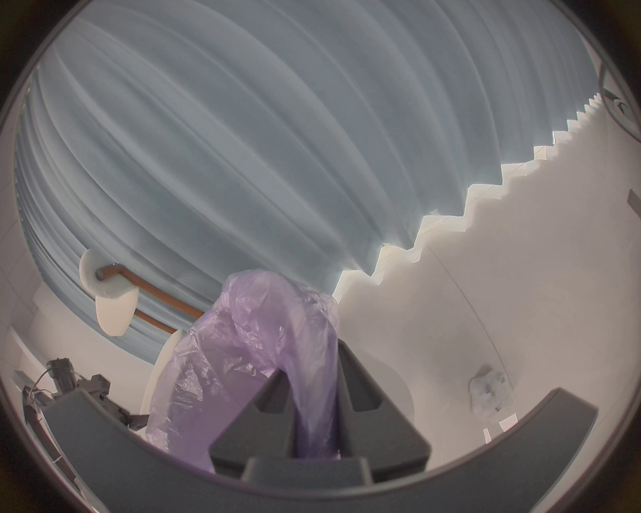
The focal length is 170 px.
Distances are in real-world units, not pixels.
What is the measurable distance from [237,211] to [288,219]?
0.166 m

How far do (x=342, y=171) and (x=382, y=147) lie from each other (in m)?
0.135

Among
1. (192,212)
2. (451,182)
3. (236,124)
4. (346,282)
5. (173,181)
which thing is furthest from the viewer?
(346,282)

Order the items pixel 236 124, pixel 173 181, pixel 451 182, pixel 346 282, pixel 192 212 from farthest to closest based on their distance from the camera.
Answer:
pixel 346 282, pixel 192 212, pixel 451 182, pixel 173 181, pixel 236 124

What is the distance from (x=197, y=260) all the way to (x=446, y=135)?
823mm

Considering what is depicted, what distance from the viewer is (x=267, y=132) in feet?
1.153

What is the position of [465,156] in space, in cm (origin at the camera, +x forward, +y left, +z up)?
(40.3, -47.6, 32.6)

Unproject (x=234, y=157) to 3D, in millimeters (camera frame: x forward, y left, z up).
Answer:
(379, 218, 256)

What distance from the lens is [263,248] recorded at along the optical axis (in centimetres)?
51.6

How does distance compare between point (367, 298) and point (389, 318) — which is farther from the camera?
point (367, 298)

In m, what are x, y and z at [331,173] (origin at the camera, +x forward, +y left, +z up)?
(0.458, -0.034, 0.235)

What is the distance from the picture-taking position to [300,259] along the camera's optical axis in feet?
1.960

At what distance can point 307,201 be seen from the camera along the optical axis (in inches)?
16.62

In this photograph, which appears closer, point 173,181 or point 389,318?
point 173,181

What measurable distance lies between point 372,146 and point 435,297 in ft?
1.461

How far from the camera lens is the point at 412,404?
0.302 m

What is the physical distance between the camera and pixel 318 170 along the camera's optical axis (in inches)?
17.84

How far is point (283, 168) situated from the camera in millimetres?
382

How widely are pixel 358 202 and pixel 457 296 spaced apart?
15.55 inches

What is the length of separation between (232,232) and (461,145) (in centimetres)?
75.0

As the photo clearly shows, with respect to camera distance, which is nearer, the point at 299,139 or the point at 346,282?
the point at 299,139

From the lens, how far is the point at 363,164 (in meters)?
0.366

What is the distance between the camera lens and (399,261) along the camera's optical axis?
1.943ft
